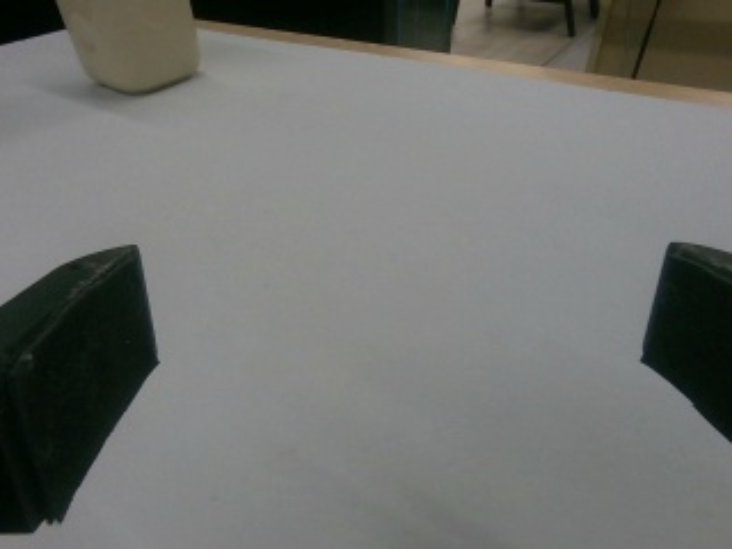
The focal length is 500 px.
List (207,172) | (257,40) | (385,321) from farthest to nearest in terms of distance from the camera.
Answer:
(257,40), (207,172), (385,321)

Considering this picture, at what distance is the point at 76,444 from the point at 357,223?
192 millimetres

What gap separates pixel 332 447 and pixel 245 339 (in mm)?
59

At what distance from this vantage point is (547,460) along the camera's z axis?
146 millimetres

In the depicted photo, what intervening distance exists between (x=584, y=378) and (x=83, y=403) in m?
0.151

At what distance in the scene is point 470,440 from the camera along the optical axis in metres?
0.152

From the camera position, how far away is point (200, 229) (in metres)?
0.249

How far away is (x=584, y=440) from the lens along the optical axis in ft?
0.491

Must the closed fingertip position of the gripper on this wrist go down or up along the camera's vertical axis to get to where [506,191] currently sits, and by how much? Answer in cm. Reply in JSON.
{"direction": "up", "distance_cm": 5.1}

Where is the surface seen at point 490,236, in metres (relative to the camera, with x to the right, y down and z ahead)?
(0.059, -0.018, 0.234)

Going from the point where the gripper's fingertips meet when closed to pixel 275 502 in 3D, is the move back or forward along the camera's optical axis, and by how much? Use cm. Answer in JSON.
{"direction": "forward", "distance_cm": 2.7}

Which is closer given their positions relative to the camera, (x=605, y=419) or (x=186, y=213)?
(x=605, y=419)

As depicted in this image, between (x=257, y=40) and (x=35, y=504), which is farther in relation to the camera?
(x=257, y=40)

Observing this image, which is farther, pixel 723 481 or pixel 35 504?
pixel 723 481

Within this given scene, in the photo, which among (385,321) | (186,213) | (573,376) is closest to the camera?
(573,376)

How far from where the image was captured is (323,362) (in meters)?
0.179

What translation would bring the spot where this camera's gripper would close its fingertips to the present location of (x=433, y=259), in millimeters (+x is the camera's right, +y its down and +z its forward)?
(22, -13, 110)

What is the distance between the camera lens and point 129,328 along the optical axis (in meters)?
0.081

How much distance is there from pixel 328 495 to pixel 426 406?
0.042 m

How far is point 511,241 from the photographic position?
0.230 m

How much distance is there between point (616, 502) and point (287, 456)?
0.307 feet

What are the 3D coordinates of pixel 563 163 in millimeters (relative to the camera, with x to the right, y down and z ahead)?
(114, -64, 286)

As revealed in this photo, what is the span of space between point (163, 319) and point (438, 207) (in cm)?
14.2

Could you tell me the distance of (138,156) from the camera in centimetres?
31.7

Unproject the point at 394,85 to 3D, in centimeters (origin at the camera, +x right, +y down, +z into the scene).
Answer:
(2.3, -15.3, 40.2)

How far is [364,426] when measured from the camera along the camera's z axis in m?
0.158

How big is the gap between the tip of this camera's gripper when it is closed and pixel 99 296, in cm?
6.2
